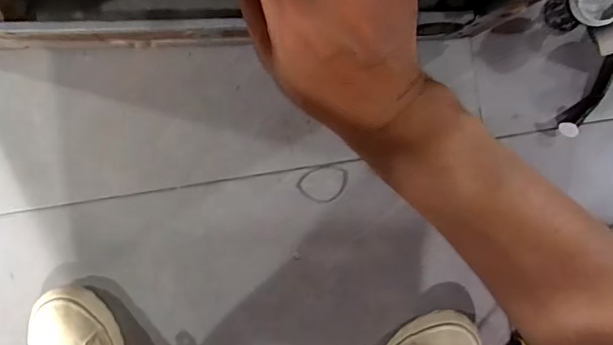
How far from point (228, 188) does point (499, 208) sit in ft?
1.293

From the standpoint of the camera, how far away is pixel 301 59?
20.9 cm

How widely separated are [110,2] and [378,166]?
445 millimetres

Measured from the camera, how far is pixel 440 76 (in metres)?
0.583

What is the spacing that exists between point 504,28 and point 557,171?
0.187 m

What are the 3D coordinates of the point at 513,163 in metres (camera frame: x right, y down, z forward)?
(0.101, -0.005, 0.235)

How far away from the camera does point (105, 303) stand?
559 mm

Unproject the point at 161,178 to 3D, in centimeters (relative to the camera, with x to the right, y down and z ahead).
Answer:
(-17.9, 0.8, 56.5)

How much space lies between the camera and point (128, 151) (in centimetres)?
56.1

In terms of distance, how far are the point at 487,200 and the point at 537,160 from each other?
16.52 inches

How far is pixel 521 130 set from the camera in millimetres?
612

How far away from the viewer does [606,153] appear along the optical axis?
61.1cm

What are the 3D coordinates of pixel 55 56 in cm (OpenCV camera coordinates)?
(-30.0, -13.8, 53.6)

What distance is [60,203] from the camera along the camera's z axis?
0.558 meters

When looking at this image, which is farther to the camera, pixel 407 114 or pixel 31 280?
pixel 31 280

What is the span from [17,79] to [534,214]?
56.0 centimetres

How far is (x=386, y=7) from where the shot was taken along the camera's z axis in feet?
0.676

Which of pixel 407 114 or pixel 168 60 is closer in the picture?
pixel 407 114

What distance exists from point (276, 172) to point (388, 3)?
1.262ft

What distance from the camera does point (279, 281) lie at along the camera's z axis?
1.907 feet

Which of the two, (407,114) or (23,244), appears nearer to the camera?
(407,114)
